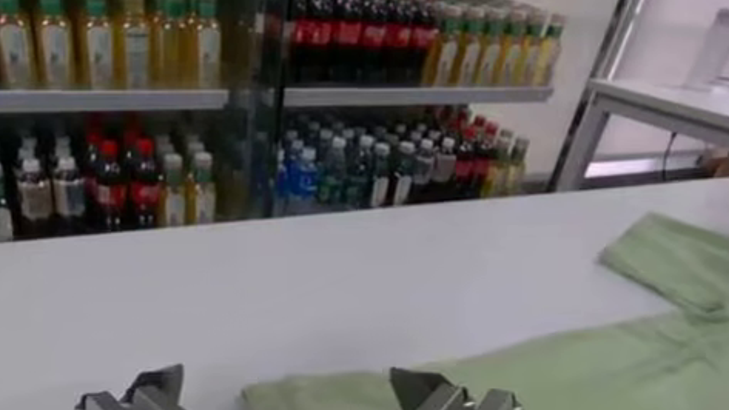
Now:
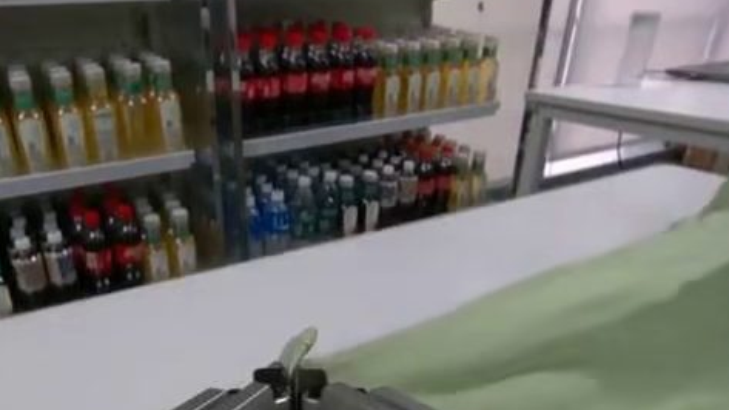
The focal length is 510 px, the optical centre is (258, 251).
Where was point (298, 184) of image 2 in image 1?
[331, 144]
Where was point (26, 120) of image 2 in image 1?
[51, 27]
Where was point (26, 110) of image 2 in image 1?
[52, 15]
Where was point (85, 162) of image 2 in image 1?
[110, 85]
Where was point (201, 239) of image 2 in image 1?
[221, 189]
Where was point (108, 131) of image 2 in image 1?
[139, 54]
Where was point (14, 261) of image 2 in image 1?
[20, 183]
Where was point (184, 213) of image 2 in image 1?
[208, 158]
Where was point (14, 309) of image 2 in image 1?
[15, 235]
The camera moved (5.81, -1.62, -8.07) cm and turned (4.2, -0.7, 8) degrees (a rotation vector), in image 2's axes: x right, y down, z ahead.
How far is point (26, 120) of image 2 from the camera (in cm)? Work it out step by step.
Same point in image 1: (51, 27)
Lens distortion: small
With the camera's turn undone = (51, 27) rotated by (-4.2, 0.7, -8) degrees = (38, 100)
Shift in y = 100 - 120 = -20 px
Pixels from centre = 100 - 251 = -151 px
Depth = (focal length · move down - pixels from centre · move ahead) / shift = (510 · (-1.62) - (-151) · (-8.07)) / (-20) = (-826.2 - 1218.57) / (-20) = -2044.77 / (-20) = 102.2 cm
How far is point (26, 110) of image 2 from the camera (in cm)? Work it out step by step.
Same point in image 1: (52, 15)
Lens distortion: small
With the camera's turn undone = (52, 15) rotated by (-4.2, 0.7, -8) degrees = (38, 89)
Shift in y = 89 - 110 = -21 px
Pixels from centre = 89 - 251 = -162 px
Depth = (focal length · move down - pixels from centre · move ahead) / shift = (510 · (-1.62) - (-162) · (-8.07)) / (-21) = (-826.2 - 1307.34) / (-21) = -2133.54 / (-21) = 101.6 cm
